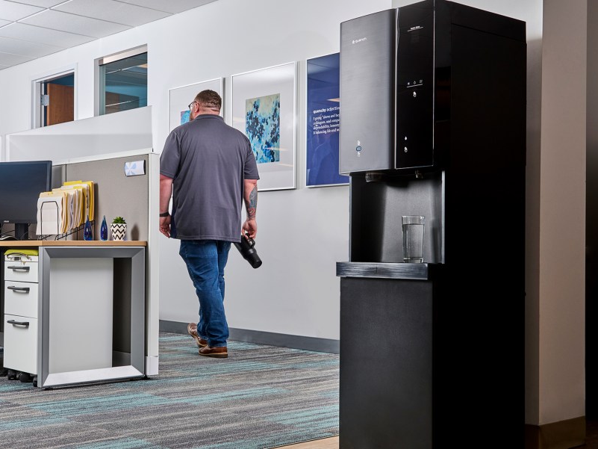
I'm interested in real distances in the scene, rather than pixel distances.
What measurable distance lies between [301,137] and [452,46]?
2734mm

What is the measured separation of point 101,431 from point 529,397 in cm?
135

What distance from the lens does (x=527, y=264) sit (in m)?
2.31

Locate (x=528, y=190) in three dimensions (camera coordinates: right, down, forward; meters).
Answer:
(0.68, -0.10, 2.32)

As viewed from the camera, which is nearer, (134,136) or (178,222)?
(178,222)

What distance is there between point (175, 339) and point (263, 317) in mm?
630

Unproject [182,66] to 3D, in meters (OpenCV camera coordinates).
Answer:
(-0.85, -1.15, 5.68)

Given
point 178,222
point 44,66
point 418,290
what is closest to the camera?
point 418,290

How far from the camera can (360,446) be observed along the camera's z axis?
2.14 m

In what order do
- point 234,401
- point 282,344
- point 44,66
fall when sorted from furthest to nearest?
1. point 44,66
2. point 282,344
3. point 234,401

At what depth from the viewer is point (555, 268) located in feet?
7.69

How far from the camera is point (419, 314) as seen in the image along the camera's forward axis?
6.59 feet

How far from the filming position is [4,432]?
8.20 ft

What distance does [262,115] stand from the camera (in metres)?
4.99

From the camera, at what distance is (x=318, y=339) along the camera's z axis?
4546mm

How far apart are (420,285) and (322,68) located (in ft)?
9.09

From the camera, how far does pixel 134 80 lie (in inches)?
245

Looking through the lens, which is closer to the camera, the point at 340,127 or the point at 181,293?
the point at 340,127

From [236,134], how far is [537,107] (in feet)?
7.21

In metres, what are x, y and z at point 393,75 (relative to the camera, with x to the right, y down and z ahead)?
(0.25, -0.39, 2.07)

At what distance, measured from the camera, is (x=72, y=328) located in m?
3.42

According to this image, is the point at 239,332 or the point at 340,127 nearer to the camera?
the point at 340,127

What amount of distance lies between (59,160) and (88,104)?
2583mm
